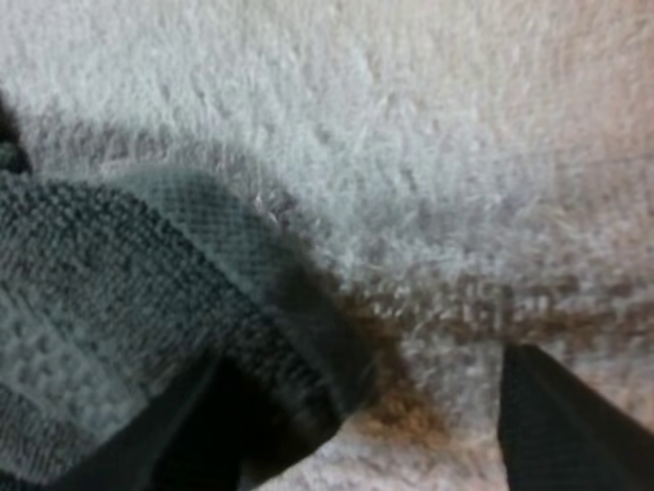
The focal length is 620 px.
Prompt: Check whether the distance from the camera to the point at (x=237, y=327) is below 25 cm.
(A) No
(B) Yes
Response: B

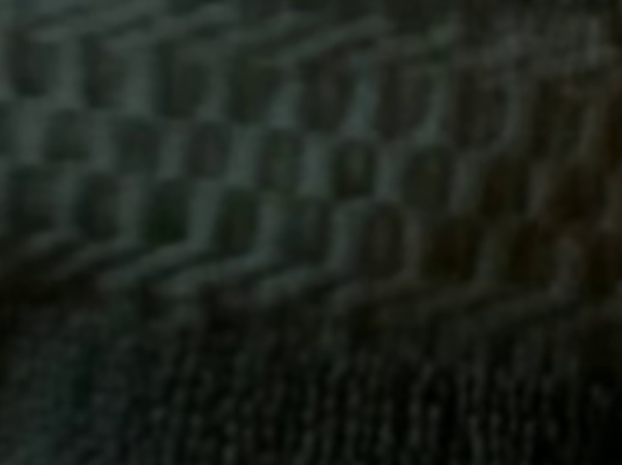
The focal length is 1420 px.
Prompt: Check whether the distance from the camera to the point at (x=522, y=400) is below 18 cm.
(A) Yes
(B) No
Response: A

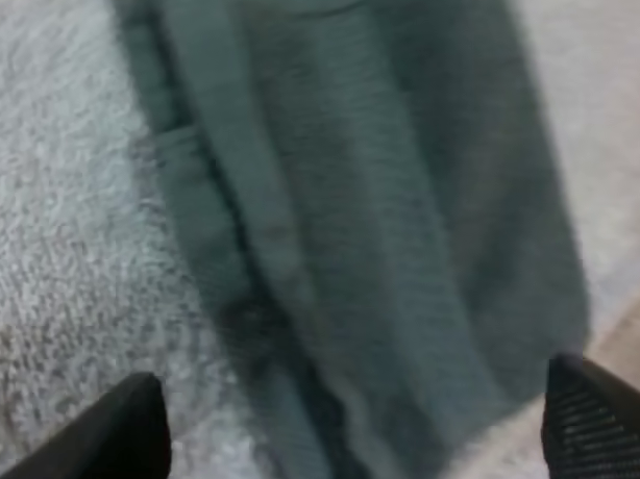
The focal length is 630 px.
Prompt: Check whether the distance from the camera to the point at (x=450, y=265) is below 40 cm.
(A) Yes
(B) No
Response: A

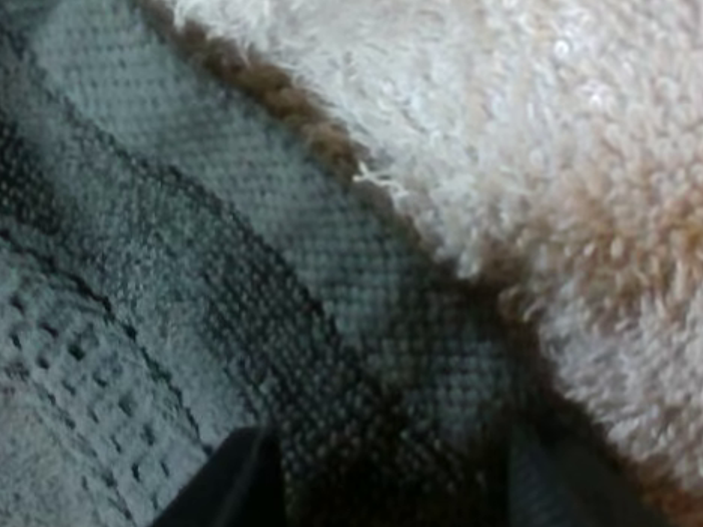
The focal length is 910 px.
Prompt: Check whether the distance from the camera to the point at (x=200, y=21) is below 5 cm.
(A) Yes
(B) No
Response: B

